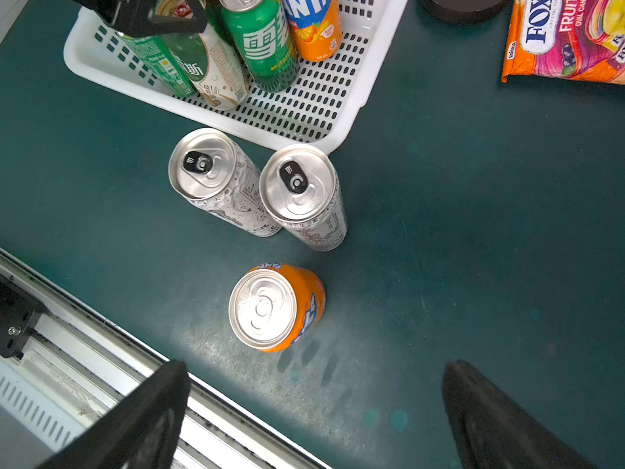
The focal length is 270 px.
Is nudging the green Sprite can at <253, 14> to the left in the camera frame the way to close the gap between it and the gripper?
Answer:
no
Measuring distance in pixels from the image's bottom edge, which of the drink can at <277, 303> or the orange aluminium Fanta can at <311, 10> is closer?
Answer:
the drink can
